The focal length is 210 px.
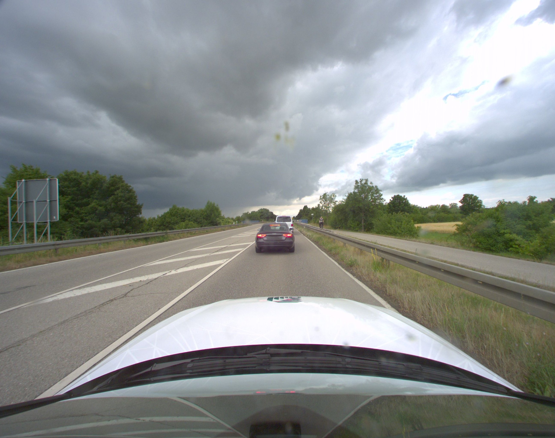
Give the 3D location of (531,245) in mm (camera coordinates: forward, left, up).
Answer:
(8158, -9821, -1092)

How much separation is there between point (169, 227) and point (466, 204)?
269 feet

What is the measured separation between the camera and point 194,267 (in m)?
6.77

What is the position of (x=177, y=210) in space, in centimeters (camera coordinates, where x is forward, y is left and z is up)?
(3548, 1768, 124)

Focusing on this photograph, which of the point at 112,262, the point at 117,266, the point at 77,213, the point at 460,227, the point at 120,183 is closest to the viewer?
the point at 117,266

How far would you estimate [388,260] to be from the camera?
5.57 metres

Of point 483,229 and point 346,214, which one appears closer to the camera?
point 483,229

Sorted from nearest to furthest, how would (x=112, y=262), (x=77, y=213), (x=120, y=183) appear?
(x=112, y=262) < (x=77, y=213) < (x=120, y=183)

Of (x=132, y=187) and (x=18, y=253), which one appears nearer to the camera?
(x=18, y=253)

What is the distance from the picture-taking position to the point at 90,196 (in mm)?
24001

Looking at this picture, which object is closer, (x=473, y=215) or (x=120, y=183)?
(x=473, y=215)

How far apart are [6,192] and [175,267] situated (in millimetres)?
20119

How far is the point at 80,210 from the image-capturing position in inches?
905

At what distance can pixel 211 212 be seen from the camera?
3782 cm

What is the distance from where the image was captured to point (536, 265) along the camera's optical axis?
635 cm

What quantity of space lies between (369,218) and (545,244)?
622 inches

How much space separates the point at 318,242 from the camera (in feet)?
42.1

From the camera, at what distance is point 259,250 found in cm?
939

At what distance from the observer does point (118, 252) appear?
34.6 feet

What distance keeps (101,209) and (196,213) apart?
13933 millimetres

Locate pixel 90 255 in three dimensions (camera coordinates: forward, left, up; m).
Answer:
(9.64, 8.87, -1.72)

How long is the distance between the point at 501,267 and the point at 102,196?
33.3 meters

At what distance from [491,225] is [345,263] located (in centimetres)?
768
